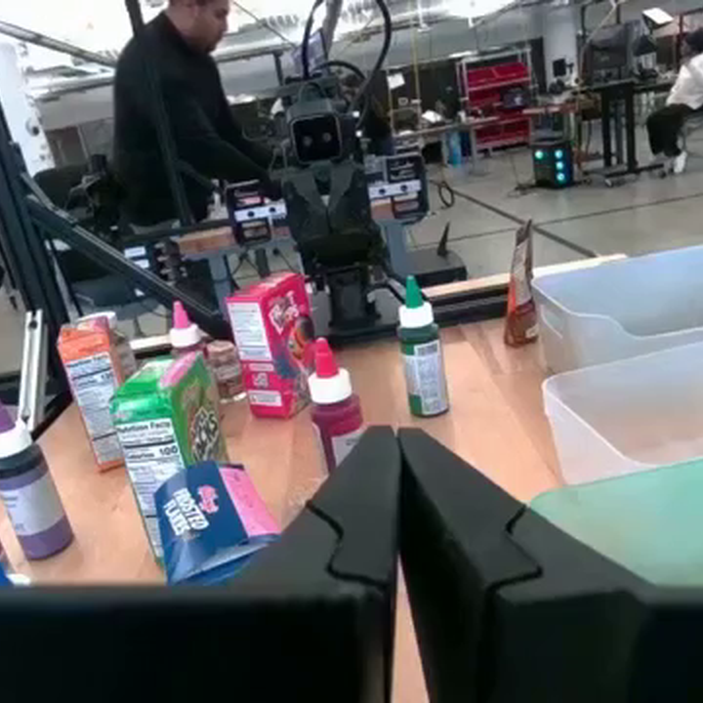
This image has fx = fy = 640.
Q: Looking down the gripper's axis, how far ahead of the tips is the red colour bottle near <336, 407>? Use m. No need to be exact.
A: That'd be 0.28 meters.
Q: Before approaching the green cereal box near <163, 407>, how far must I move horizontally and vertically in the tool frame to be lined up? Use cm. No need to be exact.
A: Move the gripper 12 centimeters to the left and 11 centimeters down.
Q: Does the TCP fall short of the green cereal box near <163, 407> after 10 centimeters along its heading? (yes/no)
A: Yes
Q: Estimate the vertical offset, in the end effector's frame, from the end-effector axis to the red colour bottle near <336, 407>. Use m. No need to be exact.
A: You'd move 0.13 meters down.
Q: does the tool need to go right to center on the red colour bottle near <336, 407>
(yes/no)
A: No
